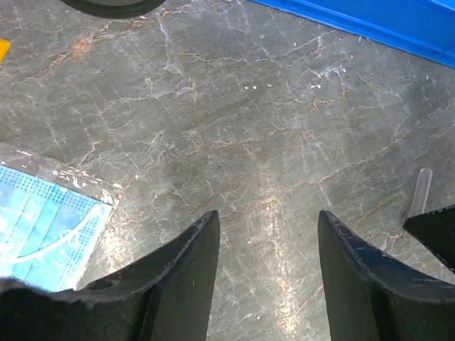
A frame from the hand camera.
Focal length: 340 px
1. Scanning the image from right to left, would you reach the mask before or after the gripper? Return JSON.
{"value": "after"}
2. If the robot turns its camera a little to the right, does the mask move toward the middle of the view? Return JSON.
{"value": "no"}
